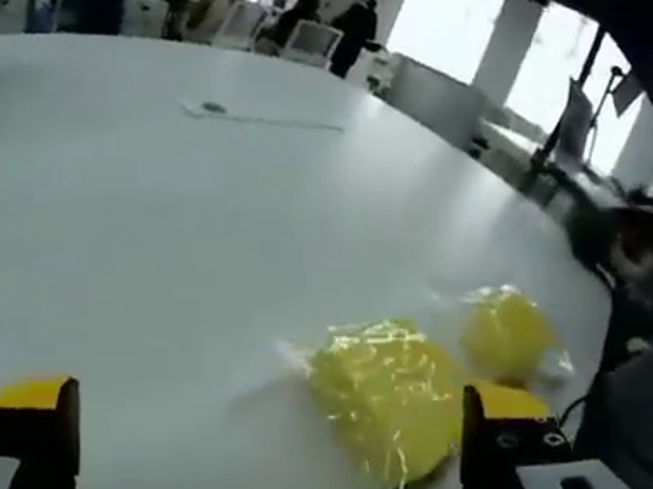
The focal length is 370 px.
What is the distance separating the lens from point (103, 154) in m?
0.303

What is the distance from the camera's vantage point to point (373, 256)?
343 mm

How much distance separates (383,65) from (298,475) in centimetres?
490.3

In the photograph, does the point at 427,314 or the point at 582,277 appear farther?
the point at 582,277

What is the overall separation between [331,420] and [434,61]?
5.578m

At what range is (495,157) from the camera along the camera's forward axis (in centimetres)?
211.0

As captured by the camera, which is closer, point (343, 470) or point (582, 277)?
point (343, 470)

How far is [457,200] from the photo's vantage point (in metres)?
0.574

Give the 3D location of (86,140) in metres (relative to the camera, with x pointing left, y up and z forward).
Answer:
(0.245, 0.106, 0.310)

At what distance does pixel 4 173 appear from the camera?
22.1 cm

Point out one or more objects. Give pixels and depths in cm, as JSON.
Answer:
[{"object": "rounder block", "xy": [511, 333], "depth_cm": 25.7}, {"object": "squarish block", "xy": [387, 397], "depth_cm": 16.7}]

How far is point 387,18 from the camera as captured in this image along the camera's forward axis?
16.545 ft

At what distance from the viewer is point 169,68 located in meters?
0.616

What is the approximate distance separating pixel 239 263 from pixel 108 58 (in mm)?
590

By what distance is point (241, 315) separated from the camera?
227 mm

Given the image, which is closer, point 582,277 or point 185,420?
point 185,420

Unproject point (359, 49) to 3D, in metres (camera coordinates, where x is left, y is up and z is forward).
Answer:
(-0.390, 1.949, 3.355)
